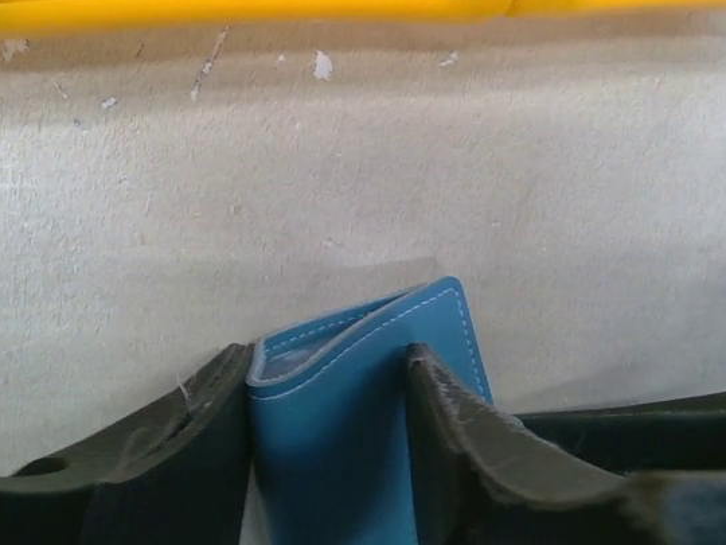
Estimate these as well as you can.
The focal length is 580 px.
<question>Which of the point at (507, 372) or the point at (84, 455) is the shorter distance from the camera?
(a) the point at (507, 372)
(b) the point at (84, 455)</question>
<answer>(b)</answer>
<question>Would the point at (459, 195) be more than 400 millimetres from the camera in this shot?
(a) Yes
(b) No</question>
<answer>(b)</answer>
<question>depth from camera for the point at (459, 252)
(a) 263 millimetres
(b) 171 millimetres
(c) 111 millimetres</question>
<answer>(b)</answer>
<question>What's the camera's distance to the point at (717, 432)?
(a) 16 millimetres
(b) 33 millimetres
(c) 70 millimetres
(d) 147 millimetres</question>
<answer>(d)</answer>
<question>depth from camera for the point at (623, 416)
(a) 90 millimetres
(b) 28 millimetres
(c) 51 millimetres
(d) 159 millimetres</question>
<answer>(d)</answer>
<question>What's the depth of the point at (468, 335) in this frame?
(a) 163 millimetres
(b) 113 millimetres</question>
<answer>(a)</answer>
